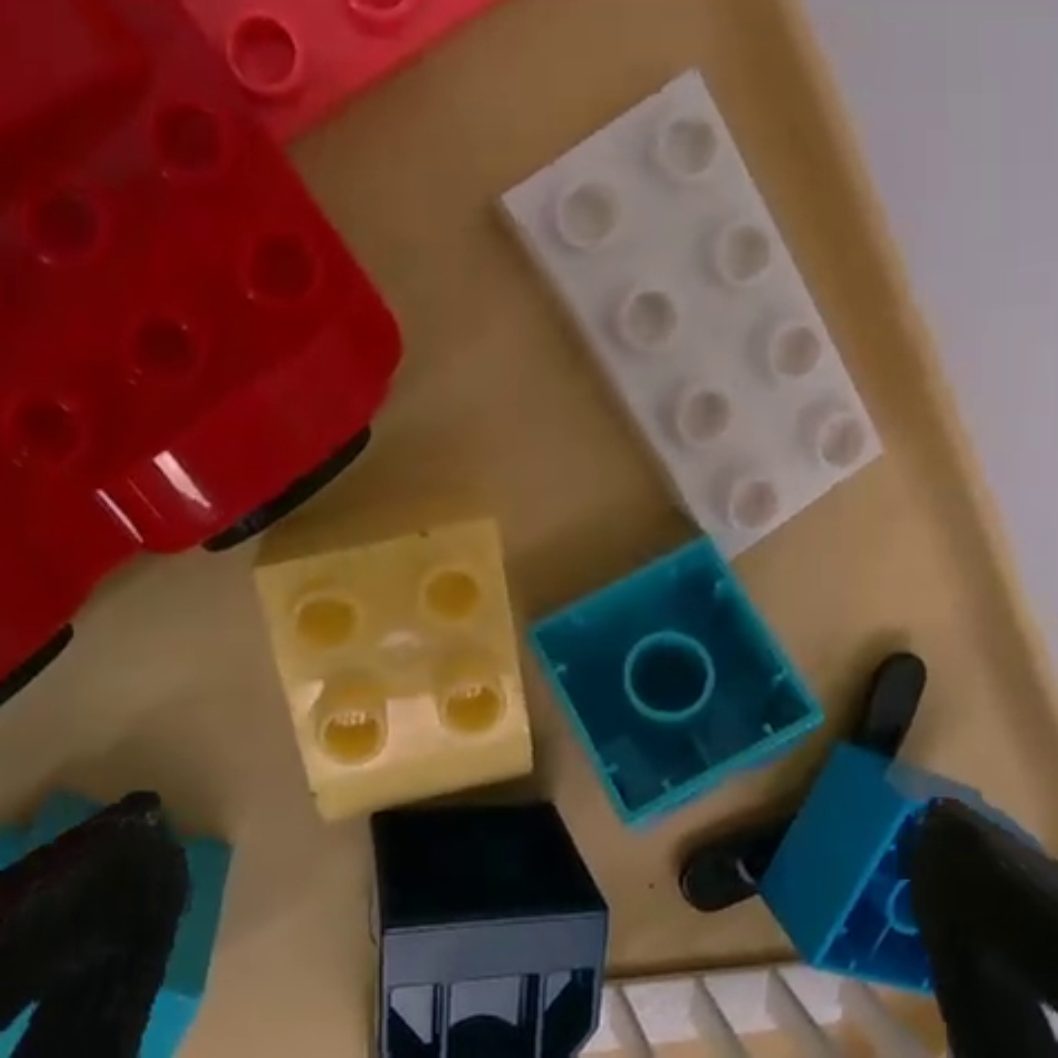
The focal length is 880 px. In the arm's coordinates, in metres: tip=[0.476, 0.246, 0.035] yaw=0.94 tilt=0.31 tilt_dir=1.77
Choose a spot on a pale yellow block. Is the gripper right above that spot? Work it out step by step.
Pale yellow block: pixel (425, 733)
Going straight down, the gripper lands at: (492, 720)
Gap right in the picture ~ -0.010 m
Gap up in the picture ~ -0.001 m
Picture right, in the arm's axes = (cos(yaw), sin(yaw)) = (cos(0.94), sin(0.94)) = (0.590, 0.808)
Picture up, in the arm's axes = (-sin(yaw), cos(yaw)) = (-0.808, 0.590)
Move = gap right * picture right + gap up * picture up = -0.010 * (0.590, 0.808) + (-0.001) * (-0.808, 0.590) = (-0.005, -0.009) m
Goal = tip + move = (0.476, 0.246) + (-0.005, -0.009) = (0.471, 0.237) m
Length of the move = sqrt((-0.005)**2 + (-0.009)**2) = 0.010 m
Lined up (within 0.02 m)? 0.010 < 0.02, so yes
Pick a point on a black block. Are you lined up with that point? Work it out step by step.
Black block: pixel (489, 902)
Going straight down, the gripper lands at: (492, 720)
Gap right in the picture ~ -0.002 m
Gap up in the picture ~ -0.026 m
Picture right, in the arm's axes = (cos(yaw), sin(yaw)) = (cos(0.94), sin(0.94)) = (0.590, 0.808)
Picture up, in the arm's axes = (-sin(yaw), cos(yaw)) = (-0.808, 0.590)
Move = gap right * picture right + gap up * picture up = -0.002 * (0.590, 0.808) + (-0.026) * (-0.808, 0.590) = (0.020, -0.017) m
Goal = tip + move = (0.476, 0.246) + (0.020, -0.017) = (0.496, 0.229) m
Length of the move = sqrt(0.020**2 + (-0.017)**2) = 0.026 m
Lined up (within 0.02 m)? 0.026 >= 0.02, so no
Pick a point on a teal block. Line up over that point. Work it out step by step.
Teal block: pixel (679, 677)
Going straight down, the gripper lands at: (492, 720)
Gap right in the picture ~ 0.029 m
Gap up in the picture ~ 0.003 m
Picture right, in the arm's axes = (cos(yaw), sin(yaw)) = (cos(0.94), sin(0.94)) = (0.590, 0.808)
Picture up, in the arm's axes = (-sin(yaw), cos(yaw)) = (-0.808, 0.590)
Move = gap right * picture right + gap up * picture up = 0.029 * (0.590, 0.808) + 0.003 * (-0.808, 0.590) = (0.015, 0.025) m
Goal = tip + move = (0.476, 0.246) + (0.015, 0.025) = (0.491, 0.271) m
Length of the move = sqrt(0.015**2 + 0.025**2) = 0.029 m
Already lined up (within 0.02 m)? 0.029 >= 0.02, so no
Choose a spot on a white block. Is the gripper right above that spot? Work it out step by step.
White block: pixel (699, 324)
Going straight down, the gripper lands at: (492, 720)
Gap right in the picture ~ 0.032 m
Gap up in the picture ~ 0.056 m
Picture right, in the arm's axes = (cos(yaw), sin(yaw)) = (cos(0.94), sin(0.94)) = (0.590, 0.808)
Picture up, in the arm's axes = (-sin(yaw), cos(yaw)) = (-0.808, 0.590)
Move = gap right * picture right + gap up * picture up = 0.032 * (0.590, 0.808) + 0.056 * (-0.808, 0.590) = (-0.026, 0.059) m
Goal = tip + move = (0.476, 0.246) + (-0.026, 0.059) = (0.450, 0.305) m
Length of the move = sqrt((-0.026)**2 + 0.059**2) = 0.064 m
Lined up (within 0.02 m)? 0.064 >= 0.02, so no
